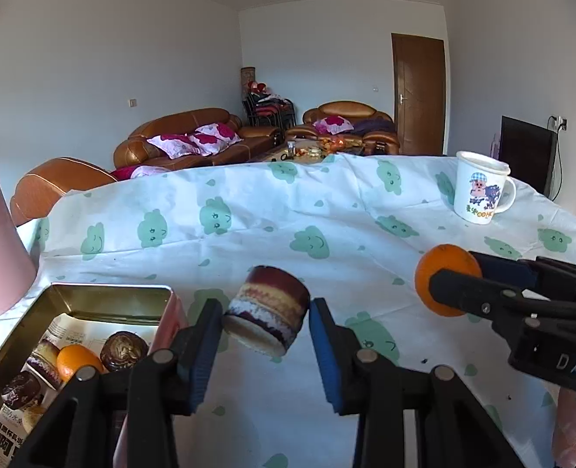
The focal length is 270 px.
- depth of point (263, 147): 3.1 m
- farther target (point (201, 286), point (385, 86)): Point (385, 86)
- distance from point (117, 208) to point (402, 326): 0.4 m
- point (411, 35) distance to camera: 3.0 m
